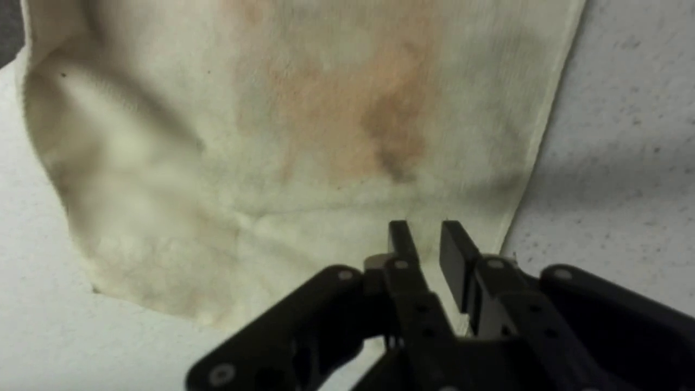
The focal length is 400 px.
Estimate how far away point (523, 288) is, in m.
0.113
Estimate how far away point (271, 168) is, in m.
0.236
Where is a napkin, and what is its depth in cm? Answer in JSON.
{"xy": [326, 125], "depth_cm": 21.4}
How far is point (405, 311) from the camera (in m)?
0.097
